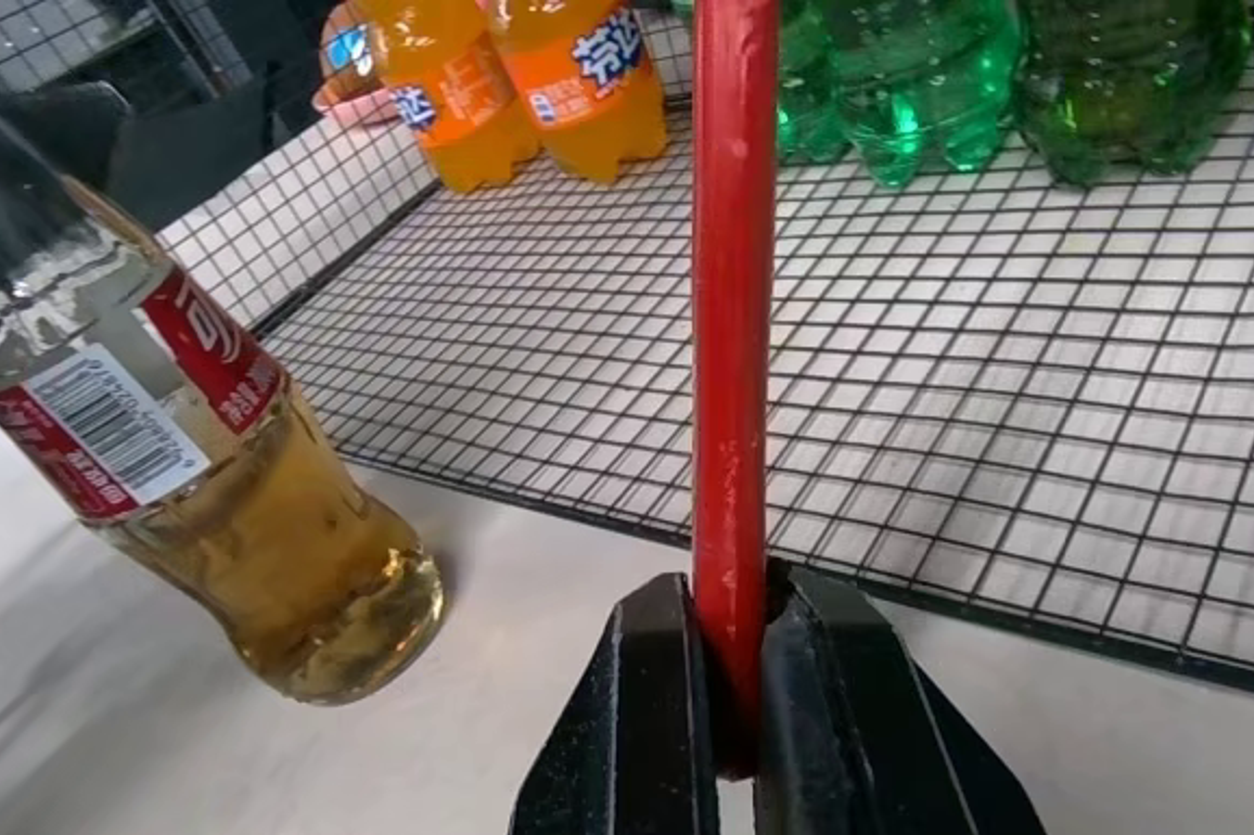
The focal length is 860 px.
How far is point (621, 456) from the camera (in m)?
0.249
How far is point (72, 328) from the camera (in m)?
0.163
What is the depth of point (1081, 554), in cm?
16.8
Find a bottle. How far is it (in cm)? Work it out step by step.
Pixel: (183, 445)
Opposite edges: (63, 494), (233, 321)
Size in the image = √((233 - 63)² + (494 - 321)²) = 243 px
Actual size ≈ 5.1 cm
Distance = focal length · actual size / size in the image = 860 · 5.1 / 243 = 18.0 cm
